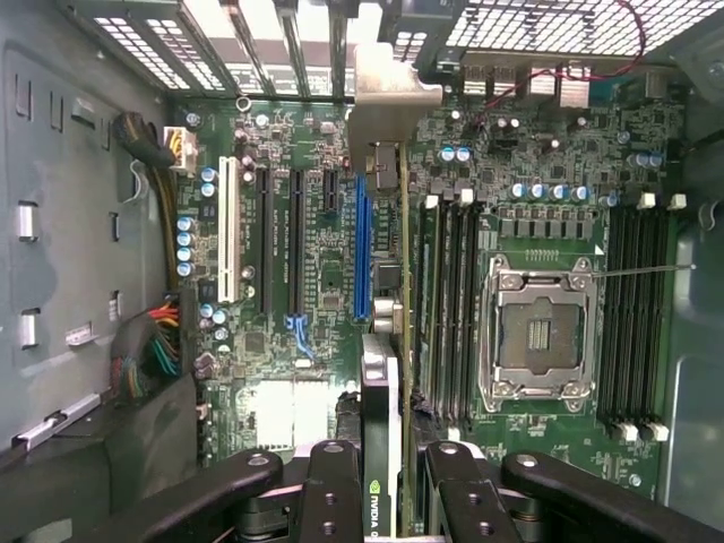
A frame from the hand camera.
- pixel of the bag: Not in frame.
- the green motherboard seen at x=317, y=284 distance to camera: 28.0 cm.
